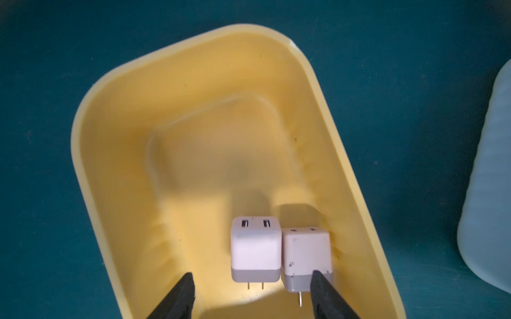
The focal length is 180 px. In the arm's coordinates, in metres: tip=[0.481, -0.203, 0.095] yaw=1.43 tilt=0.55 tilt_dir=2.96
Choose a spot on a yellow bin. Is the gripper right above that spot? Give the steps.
Yellow bin: at (116, 154)
Where the gripper would land: (251, 242)
Gap right in the image ≈ -0.103 m
Gap up in the image ≈ 0.063 m
Image right, in the arm's axes = (cos(yaw), sin(yaw)) = (cos(1.43), sin(1.43)) = (0.140, 0.990)
Image up, in the arm's axes = (-sin(yaw), cos(yaw)) = (-0.990, 0.140)
Move = gap right × image right + gap up × image up = -0.103 × (0.140, 0.990) + 0.063 × (-0.990, 0.140) = (-0.077, -0.093) m
Goal = tip + move = (0.481, -0.203) + (-0.077, -0.093) = (0.404, -0.296) m
Distance to move = √((-0.077)² + (-0.093)²) = 0.121 m
Lined up (within 0.02 m)? 0.121 ≥ 0.02, so no
